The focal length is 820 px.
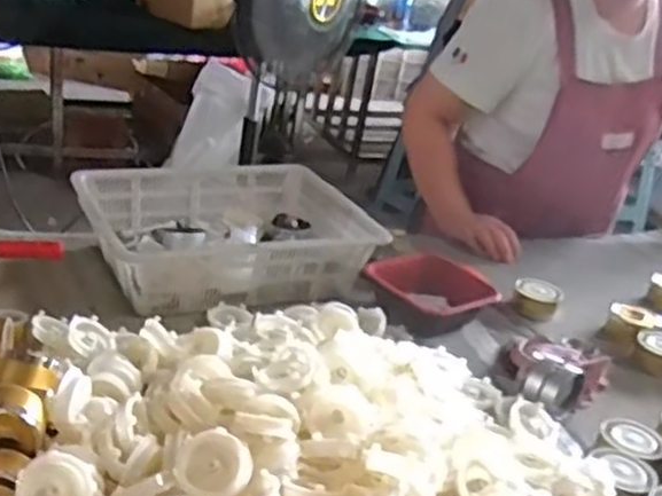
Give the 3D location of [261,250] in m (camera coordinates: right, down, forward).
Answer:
(-0.093, 0.004, 1.044)

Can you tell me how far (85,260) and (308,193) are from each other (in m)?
0.370

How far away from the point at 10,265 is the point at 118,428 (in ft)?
1.430

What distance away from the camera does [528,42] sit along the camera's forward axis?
4.371ft

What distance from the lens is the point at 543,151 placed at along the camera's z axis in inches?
54.08

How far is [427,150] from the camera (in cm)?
139.3

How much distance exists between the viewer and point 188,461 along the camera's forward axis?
63.5 centimetres

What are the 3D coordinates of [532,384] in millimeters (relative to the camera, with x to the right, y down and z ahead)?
(226, 158, 954)

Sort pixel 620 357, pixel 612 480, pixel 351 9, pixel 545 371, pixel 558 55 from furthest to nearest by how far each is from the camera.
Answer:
1. pixel 351 9
2. pixel 558 55
3. pixel 620 357
4. pixel 545 371
5. pixel 612 480

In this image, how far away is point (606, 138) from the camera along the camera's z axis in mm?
1370

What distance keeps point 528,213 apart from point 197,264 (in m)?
0.636

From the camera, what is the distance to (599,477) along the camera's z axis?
80.3cm

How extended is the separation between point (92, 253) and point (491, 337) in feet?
1.808

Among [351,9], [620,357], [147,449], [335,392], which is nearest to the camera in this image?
[147,449]

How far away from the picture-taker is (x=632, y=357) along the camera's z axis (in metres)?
1.105

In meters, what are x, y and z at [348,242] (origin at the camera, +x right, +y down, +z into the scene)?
(0.019, -0.006, 1.110)

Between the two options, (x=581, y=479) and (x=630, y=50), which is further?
(x=630, y=50)

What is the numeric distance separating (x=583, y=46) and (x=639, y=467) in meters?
0.739

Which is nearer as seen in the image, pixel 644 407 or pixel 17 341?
pixel 17 341

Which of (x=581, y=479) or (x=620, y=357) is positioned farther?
(x=620, y=357)

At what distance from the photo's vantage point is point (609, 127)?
4.482 ft

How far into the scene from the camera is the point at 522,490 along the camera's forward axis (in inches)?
28.97

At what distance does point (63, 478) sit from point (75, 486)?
0.035ft
